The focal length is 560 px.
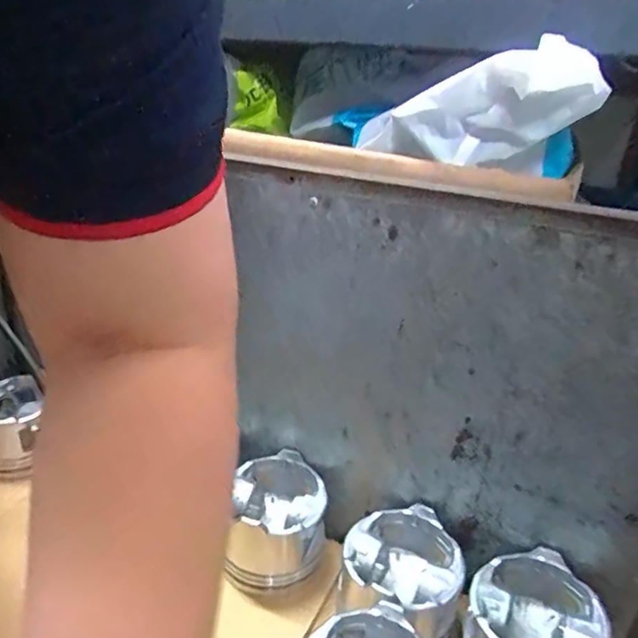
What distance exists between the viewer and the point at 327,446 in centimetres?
53.9

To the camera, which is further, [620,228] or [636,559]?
[636,559]

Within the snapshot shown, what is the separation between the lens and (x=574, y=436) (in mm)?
430

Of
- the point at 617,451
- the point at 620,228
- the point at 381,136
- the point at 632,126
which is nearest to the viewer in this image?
the point at 620,228

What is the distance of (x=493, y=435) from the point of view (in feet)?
1.510

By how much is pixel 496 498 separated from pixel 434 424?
0.087 meters

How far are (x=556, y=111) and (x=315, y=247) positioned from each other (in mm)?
204

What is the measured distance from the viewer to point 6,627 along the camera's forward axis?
1.910 ft

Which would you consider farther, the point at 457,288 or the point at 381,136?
the point at 381,136

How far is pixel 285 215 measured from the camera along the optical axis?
0.468 metres

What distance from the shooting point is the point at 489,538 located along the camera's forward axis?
495 millimetres

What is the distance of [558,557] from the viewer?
1.523 ft

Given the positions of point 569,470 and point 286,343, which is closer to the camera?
point 569,470

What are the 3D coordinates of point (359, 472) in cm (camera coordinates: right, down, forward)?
(3.9, 14.7, 53.2)

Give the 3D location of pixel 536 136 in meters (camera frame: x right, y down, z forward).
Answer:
(0.167, -0.140, 0.435)

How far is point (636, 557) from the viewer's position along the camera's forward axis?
17.34 inches

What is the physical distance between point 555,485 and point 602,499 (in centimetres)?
3.4

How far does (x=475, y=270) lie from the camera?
416 millimetres

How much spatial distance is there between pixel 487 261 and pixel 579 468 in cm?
18.1

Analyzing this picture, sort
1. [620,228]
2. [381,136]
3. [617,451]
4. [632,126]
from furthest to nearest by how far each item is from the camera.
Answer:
[632,126] → [381,136] → [617,451] → [620,228]

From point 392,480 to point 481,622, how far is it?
138 millimetres

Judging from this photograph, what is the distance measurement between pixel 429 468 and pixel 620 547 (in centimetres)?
15.9

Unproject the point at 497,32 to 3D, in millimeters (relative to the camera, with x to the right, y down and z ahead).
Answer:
(129, -208, 414)
